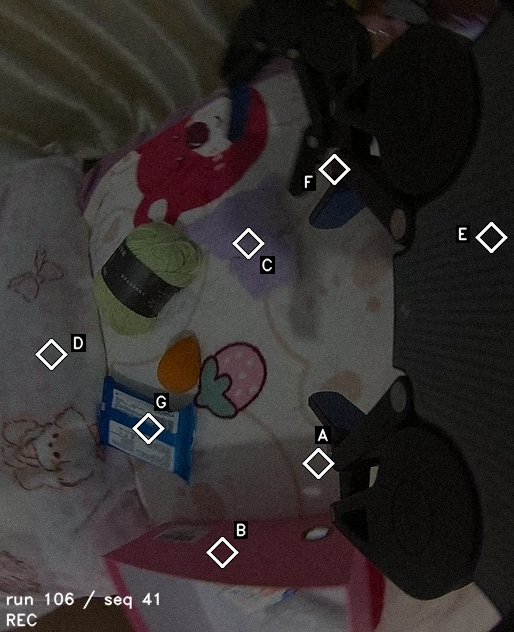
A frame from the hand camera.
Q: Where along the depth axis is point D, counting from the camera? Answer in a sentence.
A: The depth at point D is 29cm.
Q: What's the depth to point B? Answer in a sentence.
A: Along the camera's viewing axis, point B is 17cm out.
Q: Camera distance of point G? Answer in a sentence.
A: The distance from the camera to point G is 27cm.
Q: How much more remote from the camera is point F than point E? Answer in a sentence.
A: How much farther point F is than point E from the camera: 5cm.
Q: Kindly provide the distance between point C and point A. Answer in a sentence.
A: Taking depth into account, point C and point A are 20cm apart.
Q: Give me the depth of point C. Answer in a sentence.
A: The distance between the lens and point C is 25cm.
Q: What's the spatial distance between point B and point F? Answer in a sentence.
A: The distance from point B to point F is 25cm.
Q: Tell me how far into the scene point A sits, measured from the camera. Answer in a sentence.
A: The distance from the camera to point A is 22cm.
